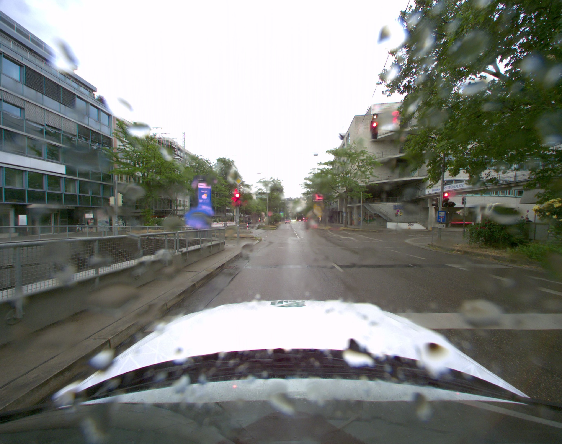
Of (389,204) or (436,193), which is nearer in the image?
(436,193)

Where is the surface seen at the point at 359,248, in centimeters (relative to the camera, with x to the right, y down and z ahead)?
(424, 154, 1193)

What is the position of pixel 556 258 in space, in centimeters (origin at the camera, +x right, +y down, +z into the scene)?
(857, 119, 664)

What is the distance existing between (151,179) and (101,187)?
6.39 m

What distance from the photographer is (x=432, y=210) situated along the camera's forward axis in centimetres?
3075

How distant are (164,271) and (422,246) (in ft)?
42.5

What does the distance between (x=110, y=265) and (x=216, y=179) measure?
171 feet

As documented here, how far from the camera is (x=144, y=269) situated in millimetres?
4743

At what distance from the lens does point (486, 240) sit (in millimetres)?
10211

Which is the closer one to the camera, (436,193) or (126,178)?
(436,193)

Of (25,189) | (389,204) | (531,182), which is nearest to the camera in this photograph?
(531,182)

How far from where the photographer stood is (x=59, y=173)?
70.7ft

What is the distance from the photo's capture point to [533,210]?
7247mm

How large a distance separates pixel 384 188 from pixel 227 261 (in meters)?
44.6

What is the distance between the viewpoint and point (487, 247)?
998cm

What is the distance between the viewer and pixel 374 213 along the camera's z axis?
42540mm

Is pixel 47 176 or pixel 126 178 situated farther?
pixel 126 178

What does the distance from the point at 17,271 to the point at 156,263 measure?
8.93 feet

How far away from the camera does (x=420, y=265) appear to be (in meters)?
7.18

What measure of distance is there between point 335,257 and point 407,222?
32.4 meters

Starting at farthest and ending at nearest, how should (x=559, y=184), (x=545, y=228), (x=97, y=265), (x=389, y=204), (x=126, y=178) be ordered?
1. (x=389, y=204)
2. (x=126, y=178)
3. (x=559, y=184)
4. (x=545, y=228)
5. (x=97, y=265)

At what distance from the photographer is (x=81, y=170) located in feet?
79.5

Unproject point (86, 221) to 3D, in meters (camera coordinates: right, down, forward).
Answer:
(-24.70, 0.06, 26.22)
